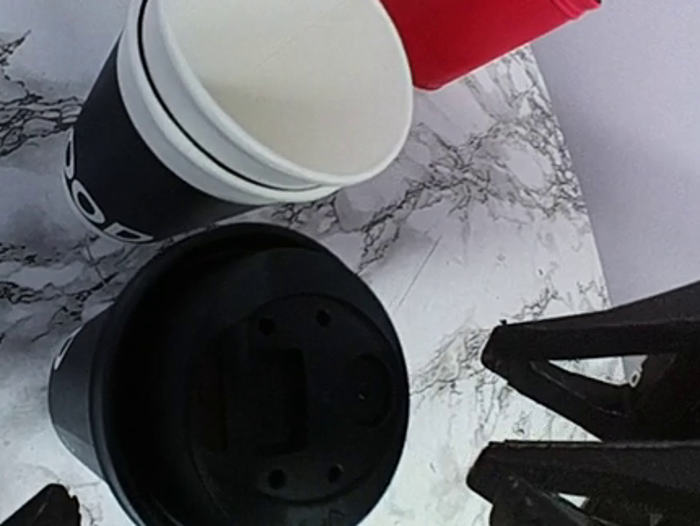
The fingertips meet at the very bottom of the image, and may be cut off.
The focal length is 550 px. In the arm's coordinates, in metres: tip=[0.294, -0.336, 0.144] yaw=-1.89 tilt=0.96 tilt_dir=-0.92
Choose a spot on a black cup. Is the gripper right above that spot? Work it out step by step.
Black cup: at (233, 398)
Going straight down, the gripper lands at: (238, 505)
Gap right in the picture ≈ 0.000 m
Gap up in the picture ≈ 0.023 m
Picture right, in the arm's axes = (cos(yaw), sin(yaw)) = (cos(-1.89), sin(-1.89)) = (-0.314, -0.949)
Picture up, in the arm's axes = (-sin(yaw), cos(yaw)) = (0.949, -0.314)
Move = gap right × picture right + gap up × picture up = 0.000 × (-0.314, -0.949) + 0.023 × (0.949, -0.314) = (0.022, -0.007) m
Goal = tip + move = (0.294, -0.336) + (0.022, -0.007) = (0.316, -0.343) m
Distance to move = √(0.022² + (-0.007)²) = 0.023 m
Lined up (within 0.02 m)? 0.023 ≥ 0.02, so no
